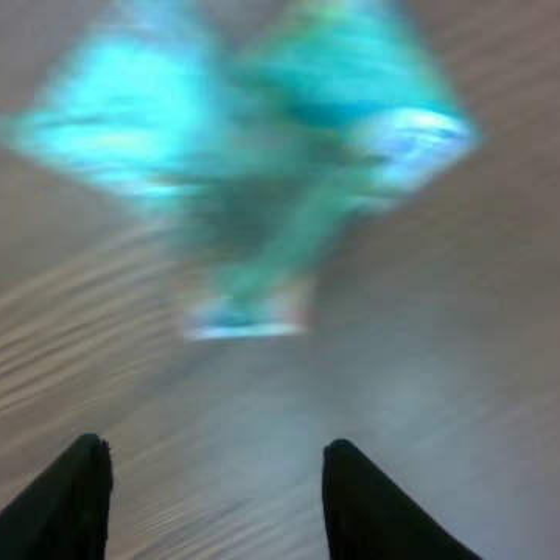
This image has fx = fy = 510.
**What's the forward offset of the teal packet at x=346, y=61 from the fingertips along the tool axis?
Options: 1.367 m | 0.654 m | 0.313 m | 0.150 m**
0.150 m

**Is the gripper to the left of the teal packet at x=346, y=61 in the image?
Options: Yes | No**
Yes

